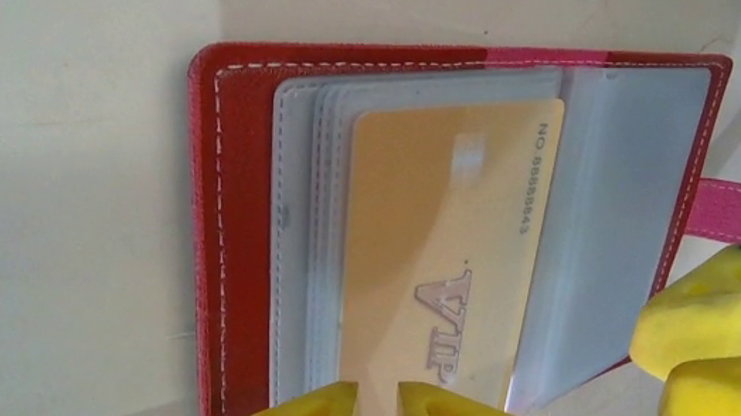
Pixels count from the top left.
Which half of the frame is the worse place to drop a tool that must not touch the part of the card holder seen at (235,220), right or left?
left

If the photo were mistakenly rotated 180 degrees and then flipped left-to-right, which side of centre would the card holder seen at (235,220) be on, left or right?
left

